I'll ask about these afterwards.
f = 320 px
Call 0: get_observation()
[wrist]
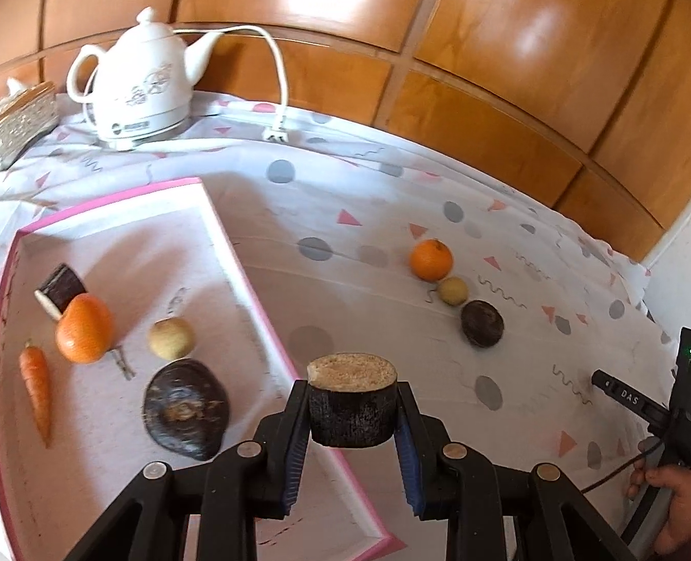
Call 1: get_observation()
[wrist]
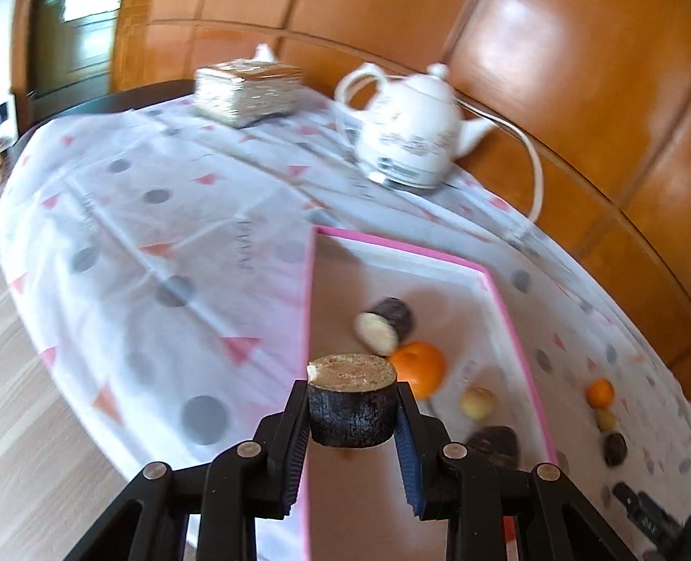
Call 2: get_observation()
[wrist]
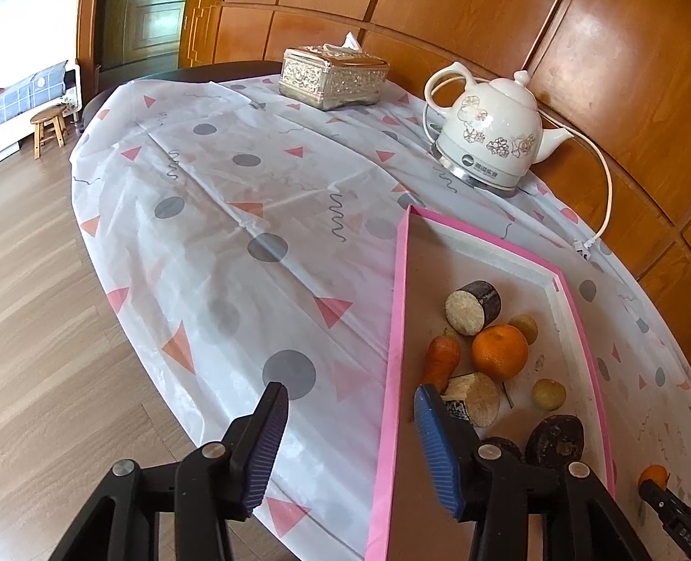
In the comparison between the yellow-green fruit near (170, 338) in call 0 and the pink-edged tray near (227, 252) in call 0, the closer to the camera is the yellow-green fruit.
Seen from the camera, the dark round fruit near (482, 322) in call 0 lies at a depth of 24.1 centimetres.
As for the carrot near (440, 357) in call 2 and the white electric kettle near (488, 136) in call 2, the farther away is the white electric kettle.
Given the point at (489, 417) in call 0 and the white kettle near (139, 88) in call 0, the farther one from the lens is the white kettle near (139, 88) in call 0.
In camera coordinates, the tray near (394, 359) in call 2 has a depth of 17.2 centimetres.
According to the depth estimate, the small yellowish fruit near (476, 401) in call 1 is 20.2 centimetres from the camera.
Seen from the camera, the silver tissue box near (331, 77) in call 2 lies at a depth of 43.1 centimetres.
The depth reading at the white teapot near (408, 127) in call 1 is 38.2 centimetres.
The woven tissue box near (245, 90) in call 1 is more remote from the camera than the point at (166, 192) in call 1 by 11.5 centimetres.
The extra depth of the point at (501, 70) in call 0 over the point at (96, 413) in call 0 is 24.2 centimetres.
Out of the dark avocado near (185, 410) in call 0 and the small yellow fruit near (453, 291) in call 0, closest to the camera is the dark avocado.
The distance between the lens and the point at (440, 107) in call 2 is 42.5 centimetres.
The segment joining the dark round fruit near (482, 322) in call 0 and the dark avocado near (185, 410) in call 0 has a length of 22.2 centimetres.
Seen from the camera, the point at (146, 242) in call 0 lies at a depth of 22.0 centimetres.
